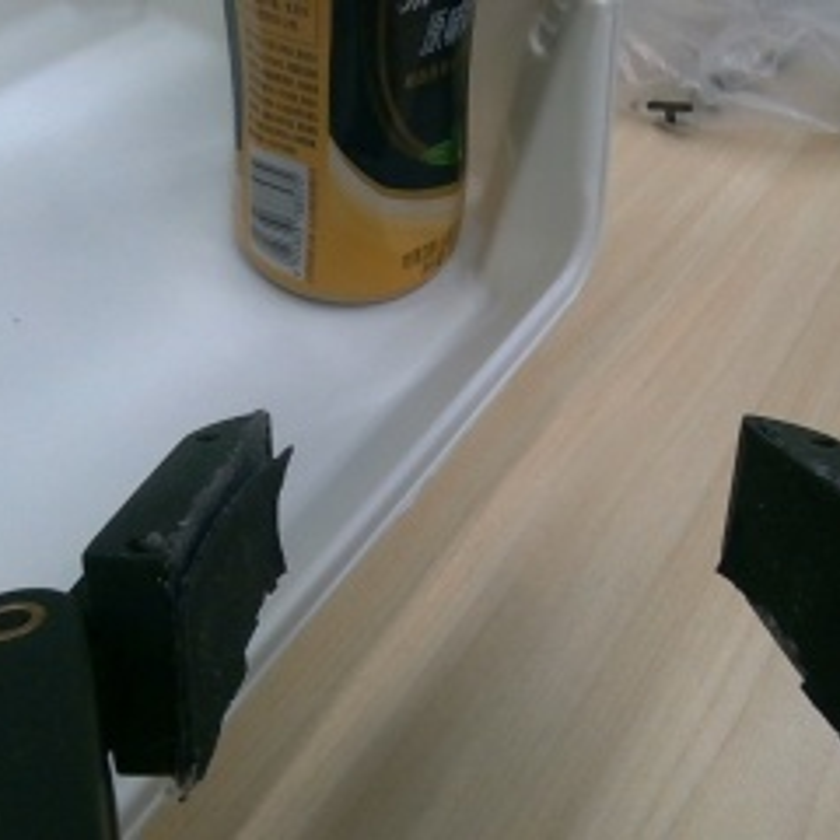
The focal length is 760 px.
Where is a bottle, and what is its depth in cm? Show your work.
Position in the image: (351, 148)
Edge pixels: (236, 152), (467, 152)
Size in pixels = 467 - 236 = 231 px
Actual size ≈ 5.1 cm
Depth = focal length × actual size / size in pixels = 760 × 5.1 / 231 = 16.8 cm
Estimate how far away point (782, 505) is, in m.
0.088
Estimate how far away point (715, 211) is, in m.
0.230
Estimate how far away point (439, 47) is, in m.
0.146
